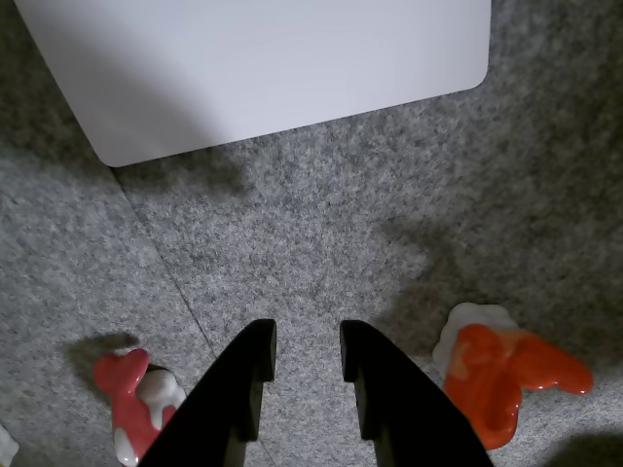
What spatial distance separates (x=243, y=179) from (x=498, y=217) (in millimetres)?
139

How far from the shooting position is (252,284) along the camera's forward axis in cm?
20.6

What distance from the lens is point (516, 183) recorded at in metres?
0.18

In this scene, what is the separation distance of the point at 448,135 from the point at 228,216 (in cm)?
11.9

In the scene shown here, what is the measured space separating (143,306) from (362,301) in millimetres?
137

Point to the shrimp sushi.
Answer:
(506,370)

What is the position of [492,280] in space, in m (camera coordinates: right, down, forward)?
(0.111, 0.026, 0.206)

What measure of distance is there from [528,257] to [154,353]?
245 millimetres

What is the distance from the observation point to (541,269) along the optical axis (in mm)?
203

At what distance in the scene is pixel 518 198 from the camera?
7.10 inches

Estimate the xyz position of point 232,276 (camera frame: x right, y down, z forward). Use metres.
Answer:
(-0.046, 0.023, 0.202)

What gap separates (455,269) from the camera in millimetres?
202

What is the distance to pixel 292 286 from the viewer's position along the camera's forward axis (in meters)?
0.21

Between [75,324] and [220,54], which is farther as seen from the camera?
[75,324]

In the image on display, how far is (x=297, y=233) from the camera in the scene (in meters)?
0.19

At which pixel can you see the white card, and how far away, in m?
(264,68), 0.148 m

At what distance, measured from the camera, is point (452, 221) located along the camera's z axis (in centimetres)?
18.6

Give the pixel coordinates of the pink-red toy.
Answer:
(131, 399)
